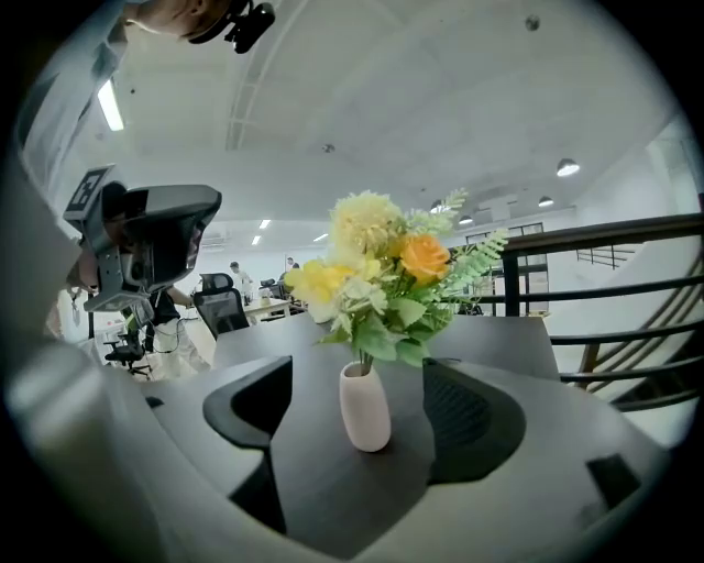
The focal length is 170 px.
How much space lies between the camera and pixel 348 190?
372.4cm

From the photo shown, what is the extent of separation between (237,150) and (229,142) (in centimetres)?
23.6

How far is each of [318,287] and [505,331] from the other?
0.591 m

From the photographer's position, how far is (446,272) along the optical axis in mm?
112

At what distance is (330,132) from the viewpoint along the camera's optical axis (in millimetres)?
2486

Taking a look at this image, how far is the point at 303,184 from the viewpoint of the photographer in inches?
119.55

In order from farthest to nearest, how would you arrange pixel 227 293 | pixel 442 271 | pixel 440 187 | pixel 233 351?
pixel 440 187
pixel 227 293
pixel 233 351
pixel 442 271

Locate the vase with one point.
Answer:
(365, 410)

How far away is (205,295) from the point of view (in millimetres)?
1039

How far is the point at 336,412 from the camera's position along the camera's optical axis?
25.1 centimetres

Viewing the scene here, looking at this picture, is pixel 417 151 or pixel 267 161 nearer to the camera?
pixel 267 161

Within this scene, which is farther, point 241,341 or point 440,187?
point 440,187

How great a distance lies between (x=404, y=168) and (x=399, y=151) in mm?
602

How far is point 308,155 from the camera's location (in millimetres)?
2975

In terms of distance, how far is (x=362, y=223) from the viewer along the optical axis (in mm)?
123

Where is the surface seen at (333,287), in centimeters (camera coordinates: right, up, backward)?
(-1.3, -0.6, -11.3)

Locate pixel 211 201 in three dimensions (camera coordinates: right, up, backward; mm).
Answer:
(-157, 86, -143)

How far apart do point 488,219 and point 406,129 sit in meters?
4.216
